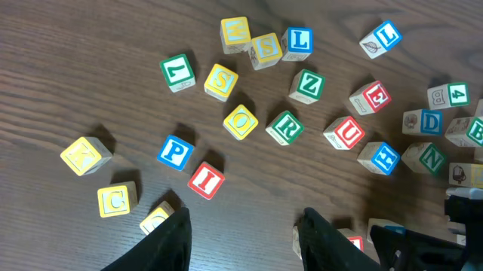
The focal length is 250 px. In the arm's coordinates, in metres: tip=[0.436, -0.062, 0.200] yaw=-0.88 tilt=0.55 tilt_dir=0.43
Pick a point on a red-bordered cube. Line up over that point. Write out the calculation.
Red-bordered cube: pixel (207, 180)
Going straight down, the gripper lands at: (217, 178)
Offset right in the image ≈ -0.011 m
Offset up in the image ≈ -0.002 m
Image right, in the arm's axes = (cos(yaw), sin(yaw)) = (cos(-0.88), sin(-0.88)) = (0.637, -0.771)
Image up, in the arm's axes = (-sin(yaw), cos(yaw)) = (0.771, 0.637)
Move = offset right · image right + offset up · image up = -0.011 · (0.637, -0.771) + (-0.002) · (0.771, 0.637) = (-0.009, 0.007) m
Goal = tip + move = (0.436, -0.062) + (-0.009, 0.007) = (0.427, -0.055) m
Distance to move = √((-0.009)² + 0.007²) = 0.011 m
Lined up already (within 0.02 m)? 0.011 < 0.02, so yes
